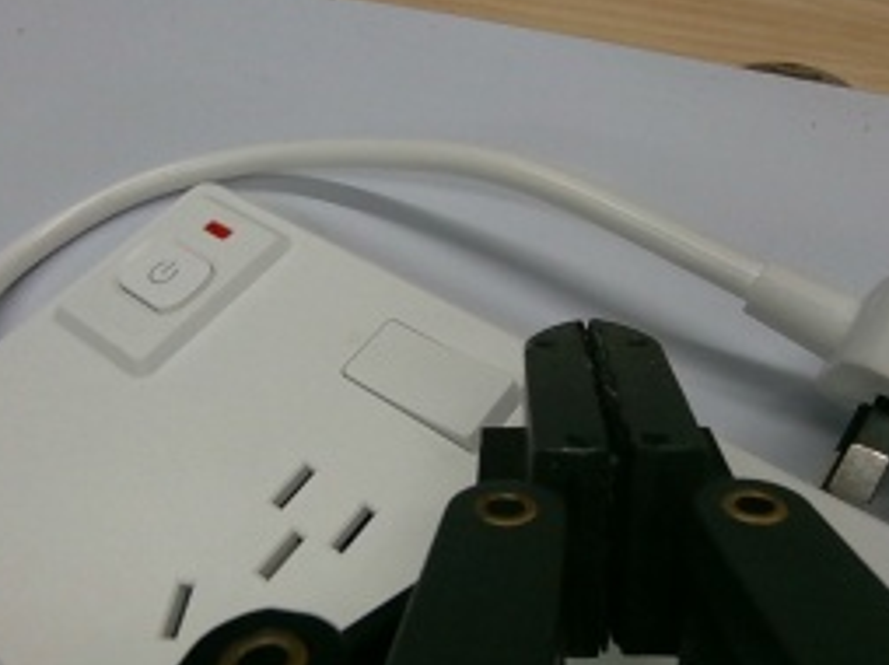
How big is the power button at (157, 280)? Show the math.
Actual size ≈ 1.2 cm
Endpoints: (139, 299), (186, 252)
Apparent size = √((186 − 139)² + (299 − 252)²) = 66 px
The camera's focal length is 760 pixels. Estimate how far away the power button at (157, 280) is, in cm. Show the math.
Depth = focal length × actual size / apparent size = 760 × 1.2 / 66 = 13.8 cm
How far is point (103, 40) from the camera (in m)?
0.249
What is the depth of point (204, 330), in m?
0.137
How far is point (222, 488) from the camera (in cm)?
11.8
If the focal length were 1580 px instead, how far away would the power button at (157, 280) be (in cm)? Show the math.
Depth = focal length × actual size / apparent size = 1580 × 1.2 / 66 = 28.7 cm
